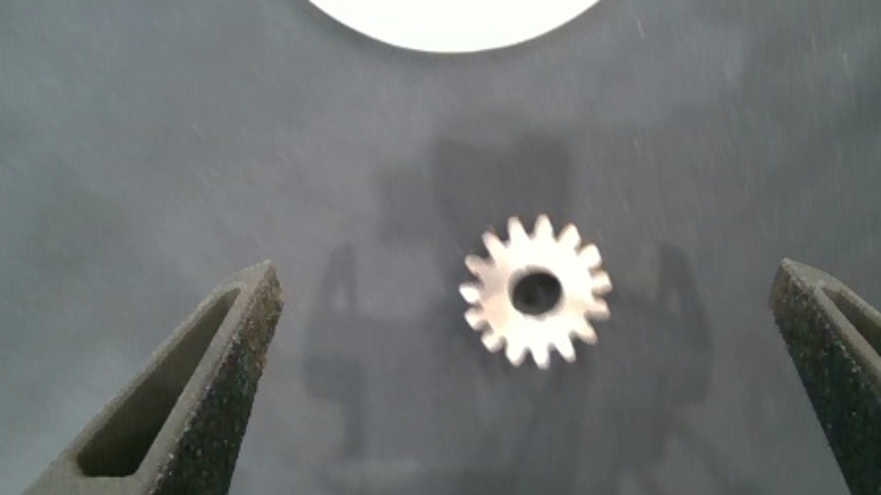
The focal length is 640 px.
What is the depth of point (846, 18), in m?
0.182
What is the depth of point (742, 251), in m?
0.198
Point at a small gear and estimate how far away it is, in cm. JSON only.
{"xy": [533, 298], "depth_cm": 20.5}
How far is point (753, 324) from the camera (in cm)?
20.2
